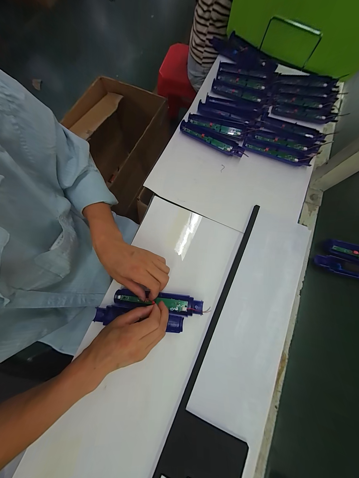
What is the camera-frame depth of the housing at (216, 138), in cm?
41.0
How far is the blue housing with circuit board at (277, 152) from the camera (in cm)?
40.2
